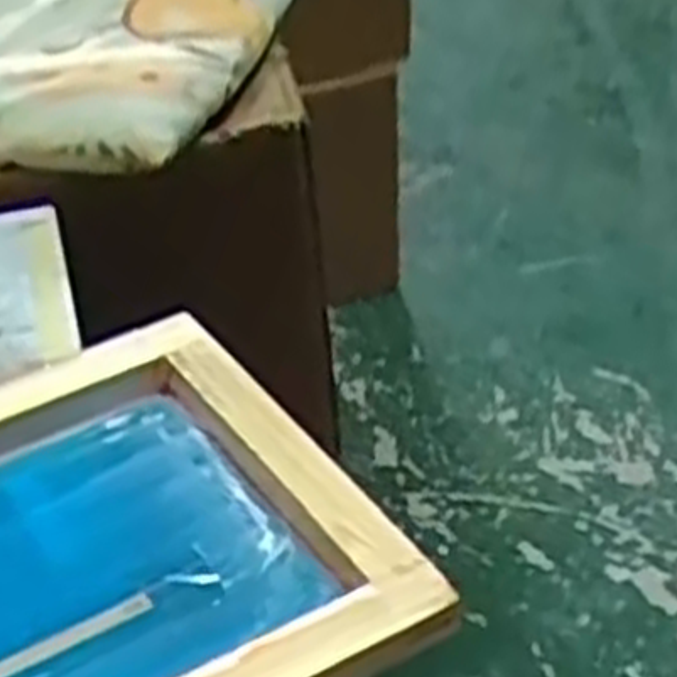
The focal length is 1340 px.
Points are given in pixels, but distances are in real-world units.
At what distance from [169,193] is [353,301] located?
104.0 centimetres

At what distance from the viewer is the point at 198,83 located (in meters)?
1.05

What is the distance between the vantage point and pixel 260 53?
1.11 metres

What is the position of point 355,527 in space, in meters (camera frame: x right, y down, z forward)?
(0.009, 0.101, 0.707)

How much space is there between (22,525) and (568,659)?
102.9cm

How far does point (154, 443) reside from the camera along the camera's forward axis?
803 mm

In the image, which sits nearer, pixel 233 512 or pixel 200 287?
pixel 233 512

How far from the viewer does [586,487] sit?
185.2 centimetres

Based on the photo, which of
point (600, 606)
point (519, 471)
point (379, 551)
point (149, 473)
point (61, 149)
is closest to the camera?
point (379, 551)

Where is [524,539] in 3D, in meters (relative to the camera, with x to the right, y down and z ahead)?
(0.249, 0.269, 1.785)

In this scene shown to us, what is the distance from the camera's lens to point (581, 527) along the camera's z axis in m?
1.78

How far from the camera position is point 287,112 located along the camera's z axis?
3.583ft

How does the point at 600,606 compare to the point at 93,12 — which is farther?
the point at 600,606

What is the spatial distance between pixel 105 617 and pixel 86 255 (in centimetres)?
42.7

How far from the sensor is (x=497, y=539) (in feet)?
5.81

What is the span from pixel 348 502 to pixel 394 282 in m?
1.33

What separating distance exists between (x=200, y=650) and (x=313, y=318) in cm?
50.8

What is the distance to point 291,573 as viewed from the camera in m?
0.72

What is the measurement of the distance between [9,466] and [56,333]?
7.13 inches

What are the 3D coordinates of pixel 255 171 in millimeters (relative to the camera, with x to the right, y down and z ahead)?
(-61, -123, 1005)

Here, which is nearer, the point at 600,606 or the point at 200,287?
the point at 200,287

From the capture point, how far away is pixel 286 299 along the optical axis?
110.0 centimetres

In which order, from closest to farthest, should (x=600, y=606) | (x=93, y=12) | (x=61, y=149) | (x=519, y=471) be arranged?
(x=61, y=149) → (x=93, y=12) → (x=600, y=606) → (x=519, y=471)
